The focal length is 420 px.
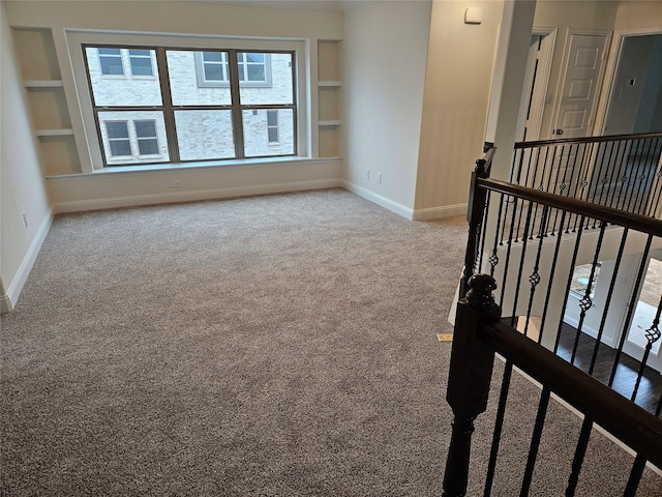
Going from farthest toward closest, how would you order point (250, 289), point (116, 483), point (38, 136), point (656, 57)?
point (656, 57)
point (38, 136)
point (250, 289)
point (116, 483)

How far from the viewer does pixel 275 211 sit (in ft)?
16.9

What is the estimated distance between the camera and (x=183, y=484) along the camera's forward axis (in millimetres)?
1652

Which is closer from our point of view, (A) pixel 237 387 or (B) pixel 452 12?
(A) pixel 237 387

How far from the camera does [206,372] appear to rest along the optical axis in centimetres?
230

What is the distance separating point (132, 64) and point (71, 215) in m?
1.93

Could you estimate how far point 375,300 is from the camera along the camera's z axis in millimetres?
3049

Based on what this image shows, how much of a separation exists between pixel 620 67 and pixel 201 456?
6.11 meters

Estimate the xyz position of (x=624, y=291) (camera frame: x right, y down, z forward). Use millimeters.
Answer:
(4093, 599, 5906)

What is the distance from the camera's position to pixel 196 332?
2.66 metres

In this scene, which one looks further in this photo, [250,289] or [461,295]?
[250,289]

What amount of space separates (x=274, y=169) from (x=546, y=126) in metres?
3.49

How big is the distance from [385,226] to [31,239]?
3.38 meters

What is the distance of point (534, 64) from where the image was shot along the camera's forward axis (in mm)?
4895

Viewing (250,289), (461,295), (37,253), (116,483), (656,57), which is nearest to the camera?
(116,483)

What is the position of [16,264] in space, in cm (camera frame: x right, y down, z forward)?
(-239, 12, 321)

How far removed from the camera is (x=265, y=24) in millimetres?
5176

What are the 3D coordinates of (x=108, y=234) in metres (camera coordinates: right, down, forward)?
(-2.30, -0.14, 4.36)

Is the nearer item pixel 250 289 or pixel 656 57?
pixel 250 289

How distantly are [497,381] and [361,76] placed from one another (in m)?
4.28

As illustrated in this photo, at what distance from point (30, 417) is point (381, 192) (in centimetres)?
424

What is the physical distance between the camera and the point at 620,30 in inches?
192

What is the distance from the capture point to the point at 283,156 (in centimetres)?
608
